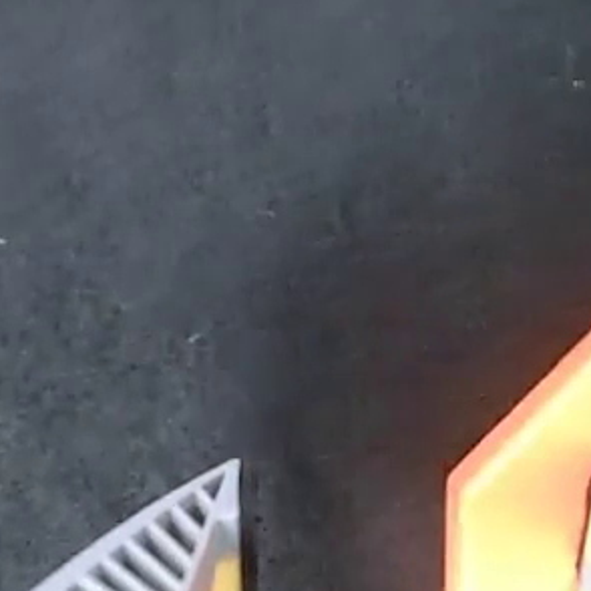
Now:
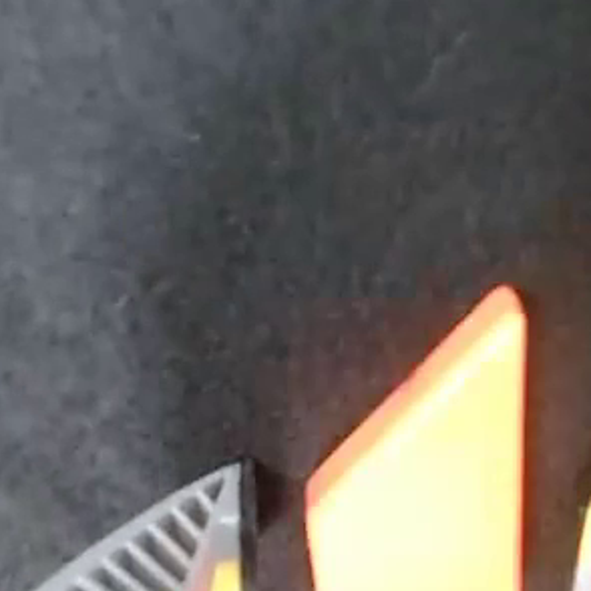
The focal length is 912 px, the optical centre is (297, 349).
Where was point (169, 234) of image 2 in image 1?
[242, 290]
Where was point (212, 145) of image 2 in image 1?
[285, 222]
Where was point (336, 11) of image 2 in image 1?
[391, 132]
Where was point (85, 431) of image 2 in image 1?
[144, 455]
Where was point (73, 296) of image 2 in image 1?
[157, 333]
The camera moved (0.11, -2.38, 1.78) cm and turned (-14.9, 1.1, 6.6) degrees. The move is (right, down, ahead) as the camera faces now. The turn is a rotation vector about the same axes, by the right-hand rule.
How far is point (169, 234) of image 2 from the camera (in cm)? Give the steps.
Same point in image 1: (242, 290)
Lens distortion: small
Corrected for the turn = (242, 290) rotated by (14.9, -1.1, -6.6) degrees = (200, 51)
Disparity in y = 51 - 234 = -183 px
Pixels from centre = 51 - 349 = -298 px
Depth = (focal length * move down - pixels from centre * move ahead) / disparity = (912 * (-2.38) - (-298) * 1.78) / (-183) = (-2170.56 - (-530.44)) / (-183) = -1640.12 / (-183) = 9.0 cm
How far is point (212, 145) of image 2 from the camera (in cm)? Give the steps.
Same point in image 1: (285, 222)
Lens distortion: small
Corrected for the turn = (285, 222) rotated by (14.9, -1.1, -6.6) degrees = (236, -31)
Disparity in y = -31 - 145 = -176 px
Pixels from centre = -31 - 349 = -380 px
Depth = (focal length * move down - pixels from centre * move ahead) / disparity = (912 * (-2.38) - (-380) * 1.78) / (-176) = (-2170.56 - (-676.4)) / (-176) = -1494.16 / (-176) = 8.5 cm
